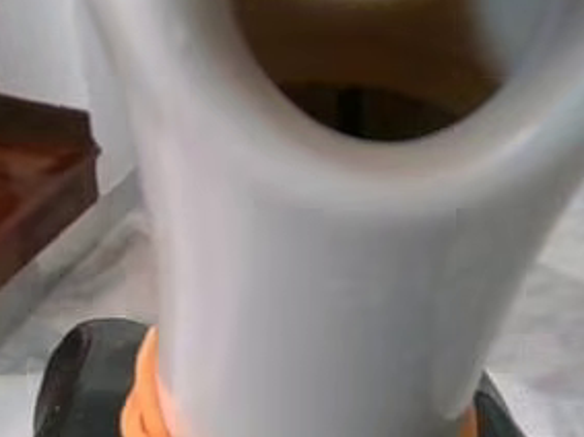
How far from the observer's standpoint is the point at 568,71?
0.212 ft

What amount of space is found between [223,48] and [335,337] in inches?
0.99

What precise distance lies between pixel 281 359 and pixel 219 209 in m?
0.015

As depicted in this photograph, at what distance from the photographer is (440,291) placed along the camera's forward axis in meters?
0.070

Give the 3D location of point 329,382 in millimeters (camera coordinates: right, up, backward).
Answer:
(3, -14, -73)

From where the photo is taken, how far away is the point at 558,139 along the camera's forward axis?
2.58 inches

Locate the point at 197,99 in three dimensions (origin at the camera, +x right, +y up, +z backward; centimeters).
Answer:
(-0.7, 0.9, -6.3)

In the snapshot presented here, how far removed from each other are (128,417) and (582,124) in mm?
40

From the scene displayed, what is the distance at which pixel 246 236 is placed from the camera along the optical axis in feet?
0.219

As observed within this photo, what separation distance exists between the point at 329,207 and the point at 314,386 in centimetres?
1.8

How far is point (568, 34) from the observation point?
6.5 centimetres

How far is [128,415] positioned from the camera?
2.50 inches

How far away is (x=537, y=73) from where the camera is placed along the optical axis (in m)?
0.067

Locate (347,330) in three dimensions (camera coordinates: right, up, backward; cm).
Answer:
(0.5, -0.9, -7.0)

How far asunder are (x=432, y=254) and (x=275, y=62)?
0.085 feet

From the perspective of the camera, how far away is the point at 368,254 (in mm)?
66

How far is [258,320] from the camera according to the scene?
7.1 centimetres
